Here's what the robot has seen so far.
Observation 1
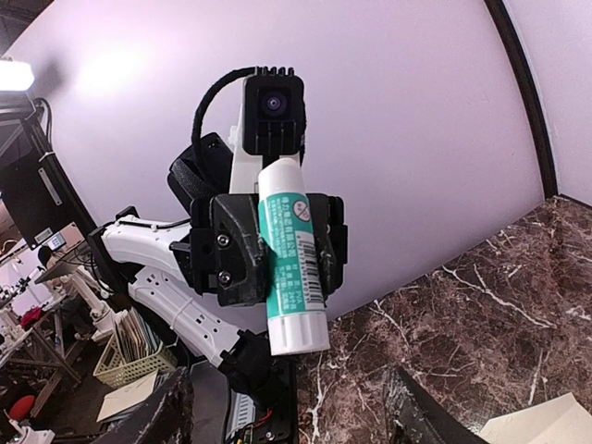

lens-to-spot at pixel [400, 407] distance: 0.076 m
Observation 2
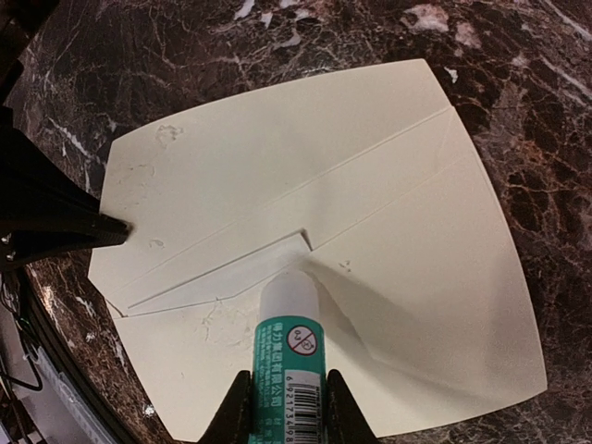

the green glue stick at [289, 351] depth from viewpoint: 0.085 m
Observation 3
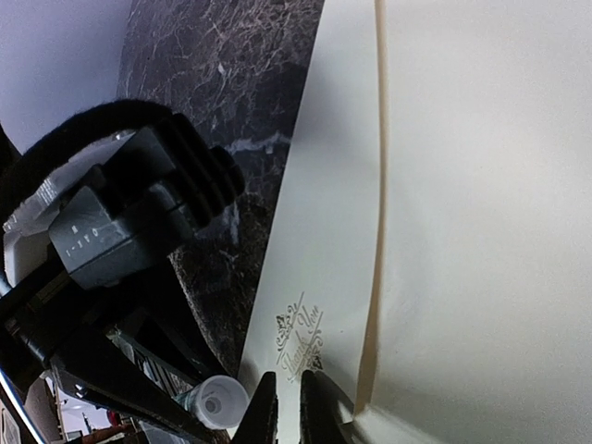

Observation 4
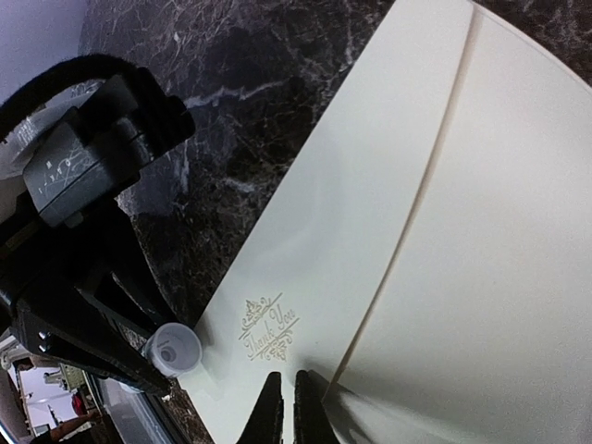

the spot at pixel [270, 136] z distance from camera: 0.095 m
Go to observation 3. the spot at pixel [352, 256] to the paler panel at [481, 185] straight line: 0.037 m
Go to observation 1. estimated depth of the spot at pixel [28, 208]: 0.607 m
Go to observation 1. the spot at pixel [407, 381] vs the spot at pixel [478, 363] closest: The spot at pixel [407, 381]
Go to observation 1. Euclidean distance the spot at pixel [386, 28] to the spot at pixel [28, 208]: 0.903 m
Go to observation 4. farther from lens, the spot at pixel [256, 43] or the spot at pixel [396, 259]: The spot at pixel [256, 43]
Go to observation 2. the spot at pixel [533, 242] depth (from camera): 0.082 m
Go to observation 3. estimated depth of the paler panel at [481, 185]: 0.052 m
